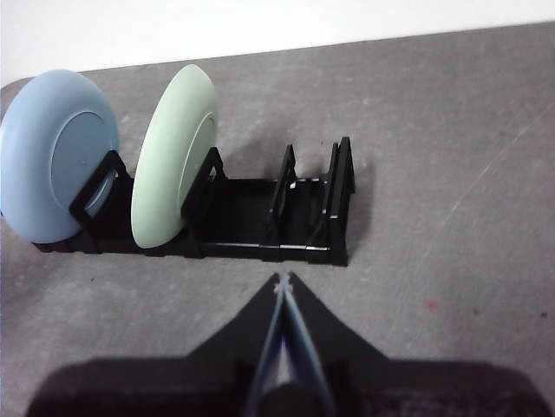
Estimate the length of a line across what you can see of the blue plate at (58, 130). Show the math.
Actual size ~ 18.1 cm
Edges: (14, 230), (86, 78)
Size in pixels = sqrt((86 - 14)**2 + (230 - 78)**2) = 168 px
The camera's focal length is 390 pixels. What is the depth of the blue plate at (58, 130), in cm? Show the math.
Depth = focal length * actual size / size in pixels = 390 * 18.1 / 168 = 42.0 cm
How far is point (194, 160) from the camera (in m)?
0.40
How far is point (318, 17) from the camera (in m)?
0.70
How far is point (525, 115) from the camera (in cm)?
49.6
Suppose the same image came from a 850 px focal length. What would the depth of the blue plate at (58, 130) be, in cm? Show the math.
Depth = focal length * actual size / size in pixels = 850 * 18.1 / 168 = 91.6 cm
